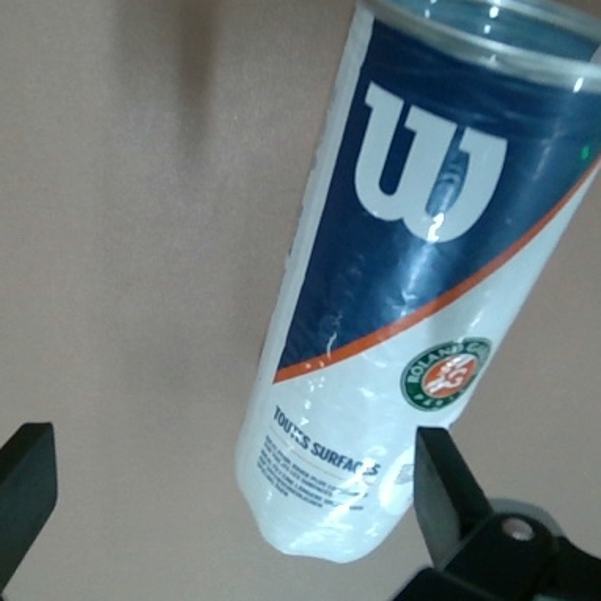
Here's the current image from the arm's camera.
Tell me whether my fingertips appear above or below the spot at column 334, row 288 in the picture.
below
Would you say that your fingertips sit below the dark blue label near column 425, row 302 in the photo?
yes
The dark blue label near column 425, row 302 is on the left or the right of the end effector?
right
